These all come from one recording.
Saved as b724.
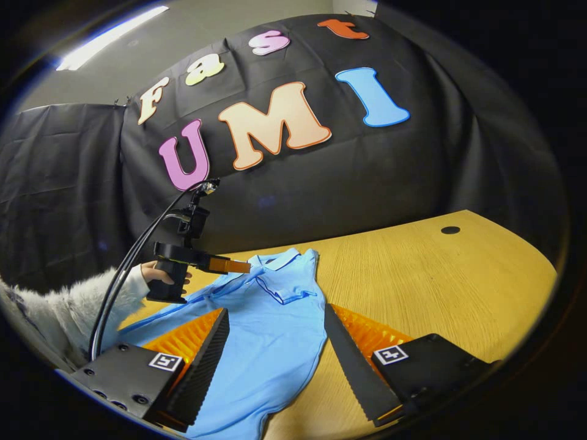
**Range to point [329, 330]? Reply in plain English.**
Approximately 12.2 cm.

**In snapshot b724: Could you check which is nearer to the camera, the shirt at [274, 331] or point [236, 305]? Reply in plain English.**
The shirt at [274, 331] is closer to the camera.

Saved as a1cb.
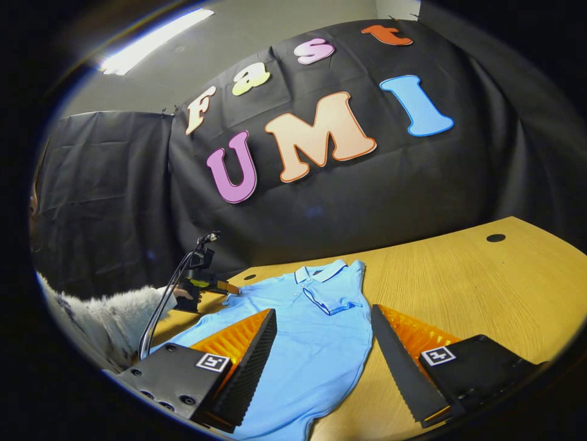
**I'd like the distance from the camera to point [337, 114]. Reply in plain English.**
About 59.2 cm from the camera.

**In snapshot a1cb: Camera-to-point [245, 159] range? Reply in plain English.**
Approximately 77.6 cm.

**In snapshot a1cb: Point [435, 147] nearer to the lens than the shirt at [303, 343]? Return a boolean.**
false

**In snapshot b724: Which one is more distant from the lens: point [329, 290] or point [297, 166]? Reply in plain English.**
Point [297, 166], by depth.

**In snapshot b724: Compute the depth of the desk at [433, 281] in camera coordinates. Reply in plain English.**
25.1 cm from the camera.

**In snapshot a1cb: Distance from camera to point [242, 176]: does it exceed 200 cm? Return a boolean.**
false

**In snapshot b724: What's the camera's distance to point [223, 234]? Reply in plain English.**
About 77.0 cm.

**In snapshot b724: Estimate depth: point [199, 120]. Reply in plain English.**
Roughly 65.0 cm.

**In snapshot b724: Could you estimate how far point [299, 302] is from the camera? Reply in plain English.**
The camera is 31.9 cm from point [299, 302].

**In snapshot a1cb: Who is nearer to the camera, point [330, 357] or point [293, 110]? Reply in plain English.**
Point [330, 357], I think.

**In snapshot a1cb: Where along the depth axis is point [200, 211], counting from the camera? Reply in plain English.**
I'd estimate 97.0 cm.

